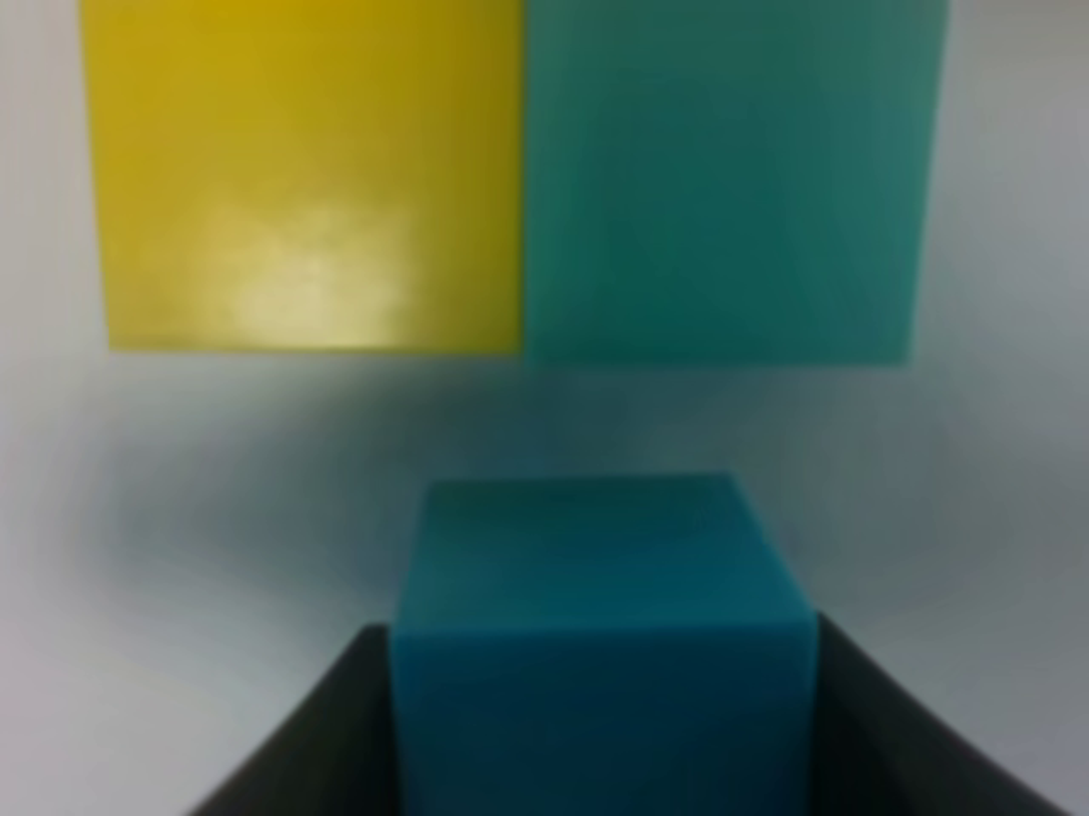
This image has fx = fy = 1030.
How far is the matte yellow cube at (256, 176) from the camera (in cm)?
9.5
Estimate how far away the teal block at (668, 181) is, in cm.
9.8
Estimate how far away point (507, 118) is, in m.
0.10
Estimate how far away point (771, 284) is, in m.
0.10
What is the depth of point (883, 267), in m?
0.10
